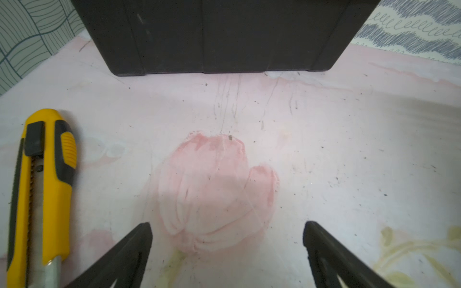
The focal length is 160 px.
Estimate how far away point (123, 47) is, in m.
0.178
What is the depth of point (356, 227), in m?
0.145
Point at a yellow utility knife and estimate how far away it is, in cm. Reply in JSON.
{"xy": [42, 189], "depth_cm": 12.4}
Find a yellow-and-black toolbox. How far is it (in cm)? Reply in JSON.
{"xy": [224, 37], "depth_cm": 18.6}
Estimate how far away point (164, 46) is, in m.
0.185
